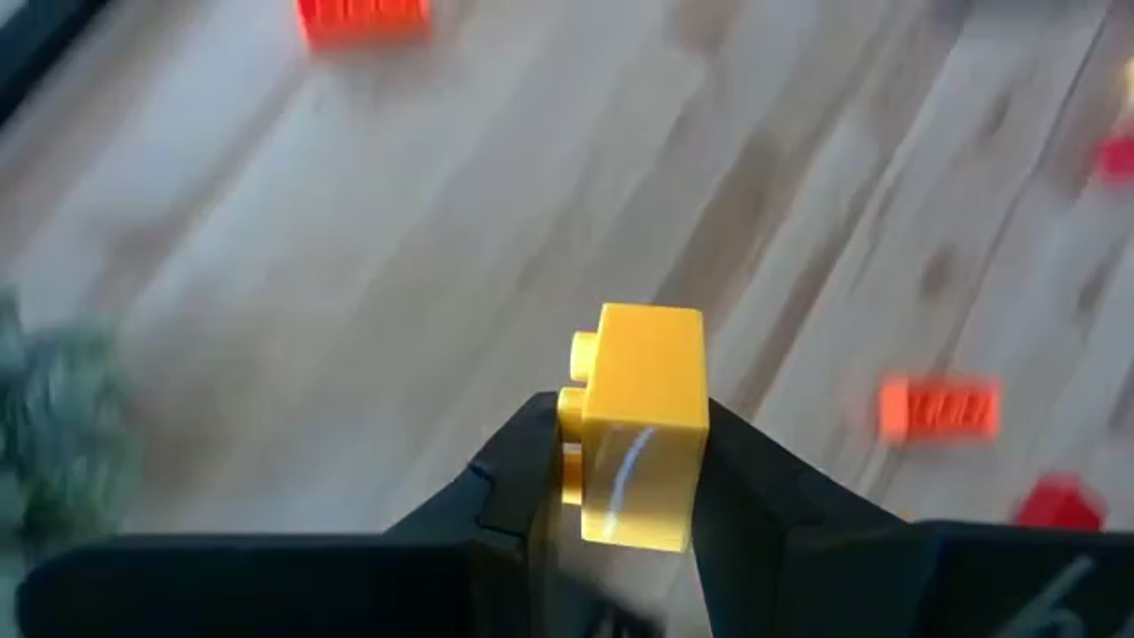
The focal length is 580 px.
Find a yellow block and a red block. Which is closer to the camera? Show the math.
Yellow block: at (635, 417), depth: about 8.7 cm
Red block: at (1065, 505), depth: about 35.1 cm
Depths: 8.7 < 35.1
Closer: yellow block
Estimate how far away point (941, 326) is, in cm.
36.8
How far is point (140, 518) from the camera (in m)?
0.278
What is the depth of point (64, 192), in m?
0.282
